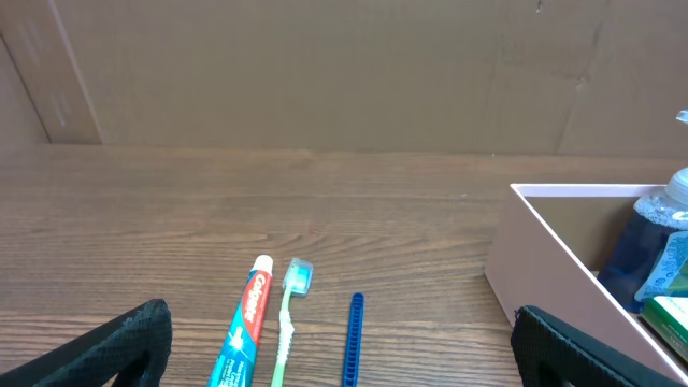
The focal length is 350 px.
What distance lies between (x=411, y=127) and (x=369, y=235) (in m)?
0.265

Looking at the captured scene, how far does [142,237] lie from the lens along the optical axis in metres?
0.394

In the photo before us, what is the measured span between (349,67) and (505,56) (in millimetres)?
242

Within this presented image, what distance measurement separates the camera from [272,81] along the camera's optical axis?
0.556 m

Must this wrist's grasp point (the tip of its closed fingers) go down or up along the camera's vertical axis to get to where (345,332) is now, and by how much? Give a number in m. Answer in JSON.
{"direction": "down", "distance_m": 0.081}

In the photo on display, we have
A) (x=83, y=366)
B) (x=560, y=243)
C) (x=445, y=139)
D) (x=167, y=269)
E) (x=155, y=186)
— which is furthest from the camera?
(x=445, y=139)

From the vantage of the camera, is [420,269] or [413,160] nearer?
[420,269]

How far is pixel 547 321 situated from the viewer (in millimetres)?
81

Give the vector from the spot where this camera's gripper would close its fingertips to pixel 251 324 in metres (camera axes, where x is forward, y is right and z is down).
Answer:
(0.180, -0.073, 0.069)

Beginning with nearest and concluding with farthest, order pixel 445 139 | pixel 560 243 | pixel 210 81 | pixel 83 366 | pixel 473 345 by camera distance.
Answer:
1. pixel 83 366
2. pixel 560 243
3. pixel 473 345
4. pixel 210 81
5. pixel 445 139

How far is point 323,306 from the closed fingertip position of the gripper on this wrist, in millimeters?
228

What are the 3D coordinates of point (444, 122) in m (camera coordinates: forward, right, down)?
(0.591, 0.168, -0.123)

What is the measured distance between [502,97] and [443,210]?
24.8 cm

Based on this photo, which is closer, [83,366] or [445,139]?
[83,366]

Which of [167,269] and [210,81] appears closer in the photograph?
[167,269]

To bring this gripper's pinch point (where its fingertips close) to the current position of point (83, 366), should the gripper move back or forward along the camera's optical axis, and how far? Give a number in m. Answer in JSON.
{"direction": "back", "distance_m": 0.031}

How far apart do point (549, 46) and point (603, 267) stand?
36.1cm

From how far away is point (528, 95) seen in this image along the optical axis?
1.860 ft

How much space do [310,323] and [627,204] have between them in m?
0.306

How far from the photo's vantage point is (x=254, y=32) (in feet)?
1.703

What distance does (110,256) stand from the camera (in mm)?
364

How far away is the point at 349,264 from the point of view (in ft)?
1.187

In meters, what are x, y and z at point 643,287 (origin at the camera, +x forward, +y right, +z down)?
(0.296, 0.256, 0.080)

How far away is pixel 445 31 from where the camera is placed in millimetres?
518

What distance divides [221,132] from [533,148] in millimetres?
549

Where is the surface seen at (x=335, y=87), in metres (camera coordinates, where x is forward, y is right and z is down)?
(0.562, -0.015, -0.172)

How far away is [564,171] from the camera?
1.845 ft
